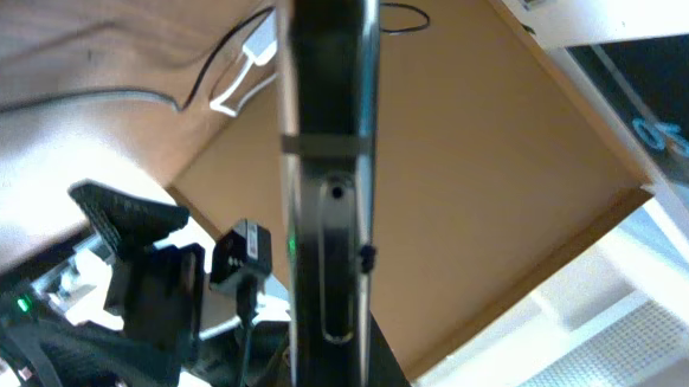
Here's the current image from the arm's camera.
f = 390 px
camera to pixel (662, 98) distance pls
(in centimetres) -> 71.1 centimetres.
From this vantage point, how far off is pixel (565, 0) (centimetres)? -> 61.0 centimetres.
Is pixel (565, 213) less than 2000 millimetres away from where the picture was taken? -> Yes.
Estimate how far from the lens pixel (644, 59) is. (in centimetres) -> 68.9 centimetres.
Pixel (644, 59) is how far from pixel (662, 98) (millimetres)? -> 86 millimetres.
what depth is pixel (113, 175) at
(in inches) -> 17.3 inches.
